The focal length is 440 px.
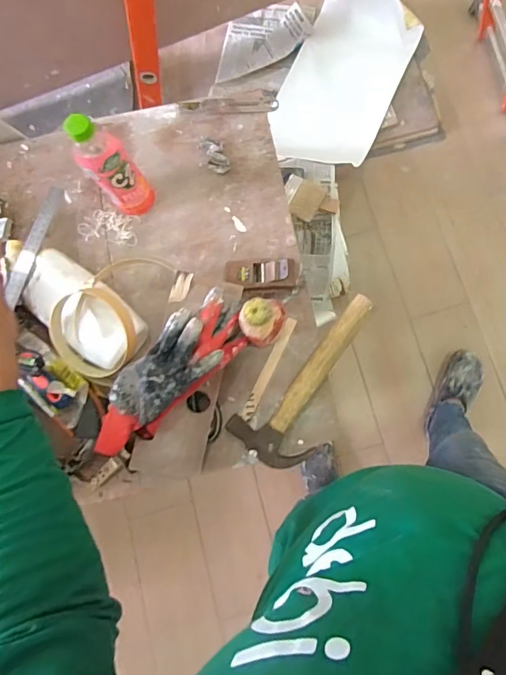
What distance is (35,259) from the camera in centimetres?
70.1

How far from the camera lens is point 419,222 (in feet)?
4.78

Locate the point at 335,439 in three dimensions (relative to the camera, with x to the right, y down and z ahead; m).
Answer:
(0.270, 0.306, 1.406)

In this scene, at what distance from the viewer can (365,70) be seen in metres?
1.46

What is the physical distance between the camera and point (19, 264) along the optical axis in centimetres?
71.0

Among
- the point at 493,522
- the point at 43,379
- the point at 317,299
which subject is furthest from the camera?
the point at 317,299

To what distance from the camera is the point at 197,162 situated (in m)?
0.74

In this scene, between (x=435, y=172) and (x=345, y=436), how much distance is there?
0.98 m

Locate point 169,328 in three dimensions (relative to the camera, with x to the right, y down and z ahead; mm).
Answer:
(-105, -17, 614)

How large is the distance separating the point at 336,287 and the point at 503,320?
0.60 metres

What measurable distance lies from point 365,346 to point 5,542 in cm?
114.5

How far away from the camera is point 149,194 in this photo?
712mm

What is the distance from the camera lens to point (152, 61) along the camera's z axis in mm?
1060

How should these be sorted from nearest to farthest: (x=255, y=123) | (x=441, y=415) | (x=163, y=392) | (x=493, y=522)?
(x=493, y=522), (x=163, y=392), (x=255, y=123), (x=441, y=415)

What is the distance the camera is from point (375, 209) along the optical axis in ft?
4.82

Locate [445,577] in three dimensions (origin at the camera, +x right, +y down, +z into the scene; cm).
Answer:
(12.6, 15.1, 29.0)

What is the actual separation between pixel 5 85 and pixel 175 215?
1.23m

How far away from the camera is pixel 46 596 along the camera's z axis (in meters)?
0.41

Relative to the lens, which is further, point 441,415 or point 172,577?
point 172,577

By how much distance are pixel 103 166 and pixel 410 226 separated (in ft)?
3.81

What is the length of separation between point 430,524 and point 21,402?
1.221ft

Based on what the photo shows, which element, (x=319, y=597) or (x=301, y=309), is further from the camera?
(x=301, y=309)
